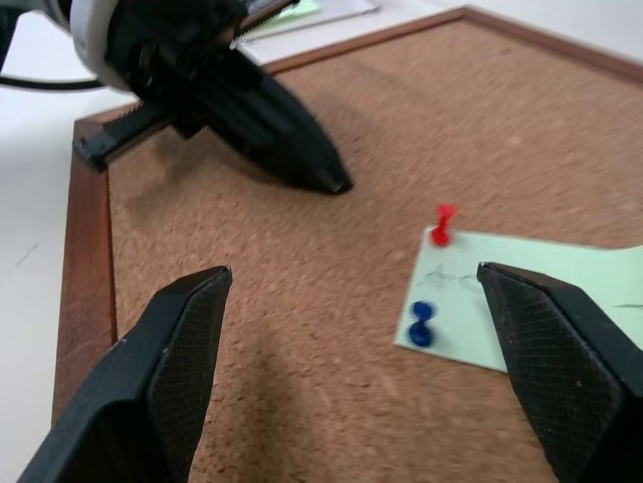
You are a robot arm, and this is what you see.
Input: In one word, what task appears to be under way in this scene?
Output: Pinning
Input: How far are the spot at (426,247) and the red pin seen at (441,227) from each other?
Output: 0.8 cm.
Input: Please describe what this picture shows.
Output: Black robotic grippers are positioned over a wood-framed cork board on which a pale green piece of paper bears a red pushpin and a blue pushpin.
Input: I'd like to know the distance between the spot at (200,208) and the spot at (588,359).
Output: 14.4 cm.
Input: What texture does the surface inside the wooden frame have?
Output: It has a grainy, speckled brown texture resembling cork.
